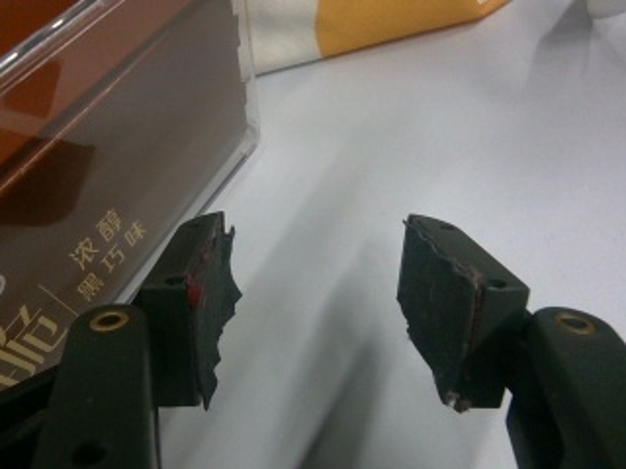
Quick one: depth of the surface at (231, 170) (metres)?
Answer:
approx. 0.145 m
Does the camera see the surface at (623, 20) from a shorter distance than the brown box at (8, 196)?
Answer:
nope
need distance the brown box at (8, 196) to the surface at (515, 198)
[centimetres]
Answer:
approx. 14.3 cm
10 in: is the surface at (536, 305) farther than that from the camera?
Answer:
nope
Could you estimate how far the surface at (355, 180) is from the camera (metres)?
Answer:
approx. 0.149 m
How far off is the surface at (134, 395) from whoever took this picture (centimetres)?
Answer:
approx. 4.8 cm
